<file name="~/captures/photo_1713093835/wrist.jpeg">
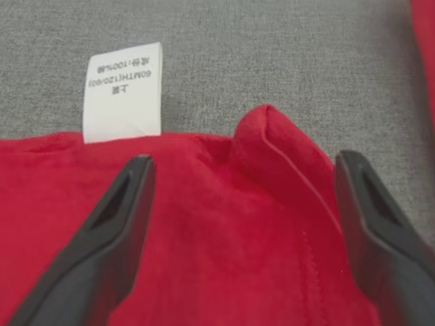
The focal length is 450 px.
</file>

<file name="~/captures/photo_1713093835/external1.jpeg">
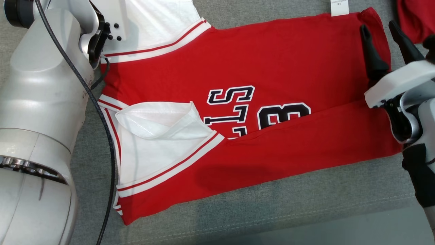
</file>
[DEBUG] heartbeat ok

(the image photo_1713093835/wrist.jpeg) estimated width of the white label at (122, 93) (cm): 2.5
